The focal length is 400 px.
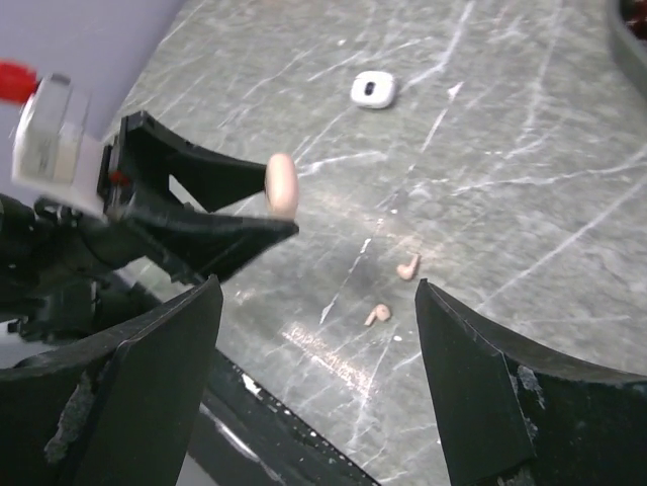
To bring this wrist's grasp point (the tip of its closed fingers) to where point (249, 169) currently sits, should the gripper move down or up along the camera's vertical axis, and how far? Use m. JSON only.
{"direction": "up", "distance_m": 0.075}

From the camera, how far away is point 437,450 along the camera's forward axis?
0.39 m

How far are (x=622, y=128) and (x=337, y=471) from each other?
459 mm

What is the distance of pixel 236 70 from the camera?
1.960ft

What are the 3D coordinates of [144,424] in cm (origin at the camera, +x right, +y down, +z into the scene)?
(-4.3, 4.2, 9.1)

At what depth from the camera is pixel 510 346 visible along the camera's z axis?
8.4 cm

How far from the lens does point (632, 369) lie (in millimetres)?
351

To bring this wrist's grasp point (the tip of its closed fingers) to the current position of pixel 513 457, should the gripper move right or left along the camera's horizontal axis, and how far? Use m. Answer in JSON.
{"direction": "right", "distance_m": 0.038}

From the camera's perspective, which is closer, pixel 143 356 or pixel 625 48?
pixel 143 356

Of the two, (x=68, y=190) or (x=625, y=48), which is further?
(x=625, y=48)

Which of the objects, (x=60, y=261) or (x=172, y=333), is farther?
(x=60, y=261)

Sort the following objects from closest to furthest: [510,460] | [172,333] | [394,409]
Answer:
[510,460]
[172,333]
[394,409]

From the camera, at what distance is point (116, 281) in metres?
0.56

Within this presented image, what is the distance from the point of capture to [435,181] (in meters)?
0.45

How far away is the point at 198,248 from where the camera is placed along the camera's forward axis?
0.28 metres

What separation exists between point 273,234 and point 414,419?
25.1 centimetres

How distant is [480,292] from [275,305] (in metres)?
0.24

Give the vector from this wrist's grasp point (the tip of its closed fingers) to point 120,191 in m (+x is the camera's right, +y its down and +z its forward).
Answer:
(-0.127, -0.049, 0.100)

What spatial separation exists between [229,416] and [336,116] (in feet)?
1.29

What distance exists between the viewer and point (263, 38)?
23.37 inches

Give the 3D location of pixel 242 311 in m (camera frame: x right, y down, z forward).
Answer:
(-0.111, 0.088, 0.499)

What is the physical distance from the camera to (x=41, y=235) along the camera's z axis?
26.9 centimetres

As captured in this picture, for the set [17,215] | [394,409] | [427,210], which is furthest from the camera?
[427,210]

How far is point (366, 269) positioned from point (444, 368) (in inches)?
13.59

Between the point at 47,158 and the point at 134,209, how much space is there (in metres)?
0.05

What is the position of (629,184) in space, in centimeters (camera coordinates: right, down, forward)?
(29.2, -5.5, 38.5)

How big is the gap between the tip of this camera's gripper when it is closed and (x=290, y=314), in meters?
0.34
